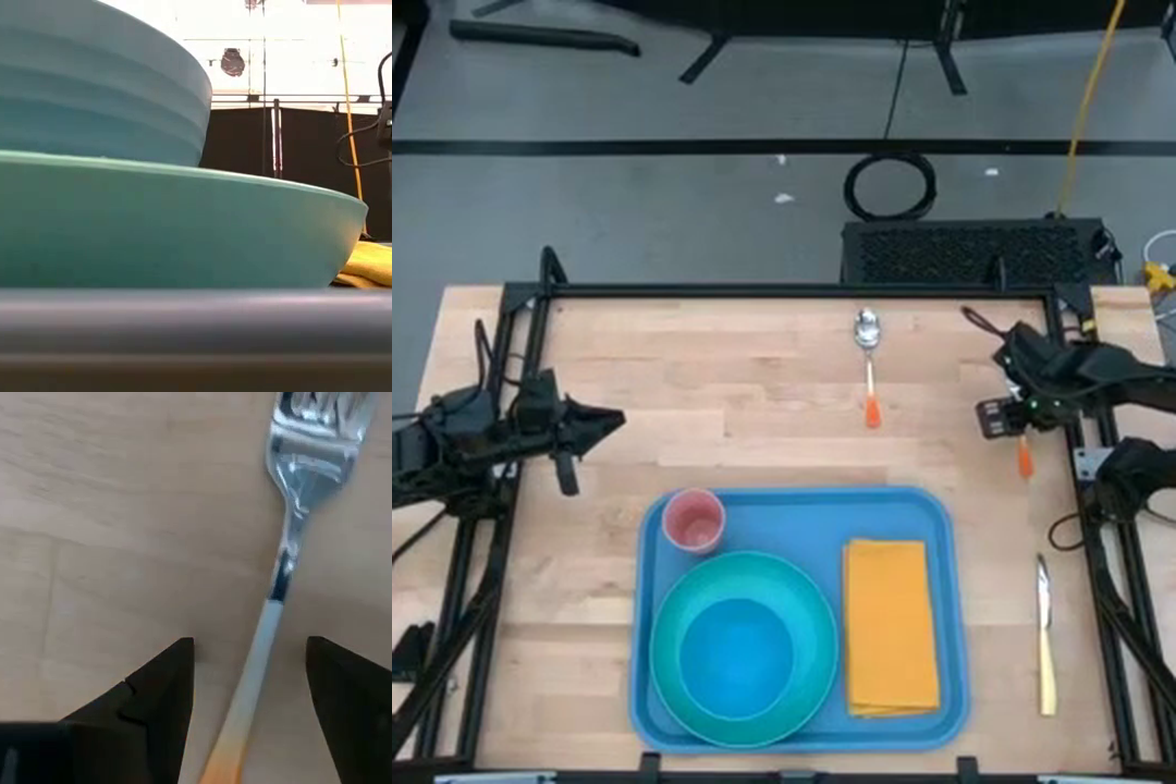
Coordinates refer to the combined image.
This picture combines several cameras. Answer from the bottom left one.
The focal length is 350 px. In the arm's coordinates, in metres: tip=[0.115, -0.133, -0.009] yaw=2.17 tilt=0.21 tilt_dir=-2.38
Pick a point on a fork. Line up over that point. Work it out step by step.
Fork: at (284, 572)
Where the gripper would land: (247, 646)
Error right in the picture ~ 0.011 m
Error up in the picture ~ 0.024 m
Picture right, in the arm's axes = (cos(yaw), sin(yaw)) = (cos(2.17), sin(2.17)) = (-0.564, 0.826)
Picture up, in the arm's axes = (-sin(yaw), cos(yaw)) = (-0.826, -0.564)
Move = error right * picture right + error up * picture up = 0.011 * (-0.564, 0.826) + 0.024 * (-0.826, -0.564) = (-0.026, -0.004) m
New position = tip + move = (0.115, -0.133) + (-0.026, -0.004) = (0.089, -0.137) m
Length of the move = sqrt((-0.026)**2 + (-0.004)**2) = 0.026 m
Already lined up (within 0.02 m)? 0.026 >= 0.02, so no
